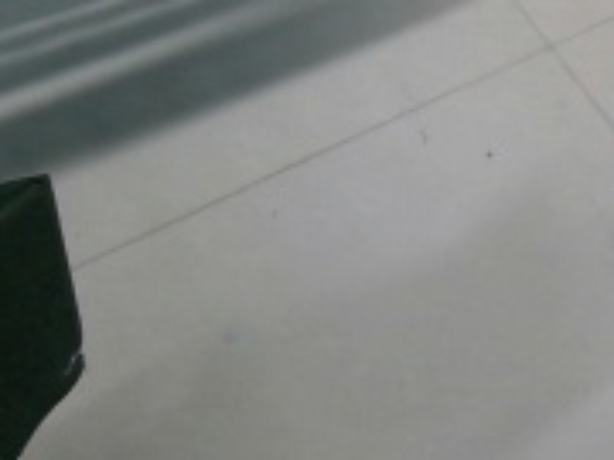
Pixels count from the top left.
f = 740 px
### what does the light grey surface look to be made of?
smooth tile, maybe ceramic

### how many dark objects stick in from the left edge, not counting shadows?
one

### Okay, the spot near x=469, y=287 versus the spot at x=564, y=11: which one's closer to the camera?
spot near x=469, y=287

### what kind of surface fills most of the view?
pale tiled surface, likely a floor

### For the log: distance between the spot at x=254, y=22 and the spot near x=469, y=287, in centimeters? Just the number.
7.3

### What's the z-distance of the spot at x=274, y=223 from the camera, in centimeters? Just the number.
14.5

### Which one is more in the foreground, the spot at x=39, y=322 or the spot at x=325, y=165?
spot at x=39, y=322

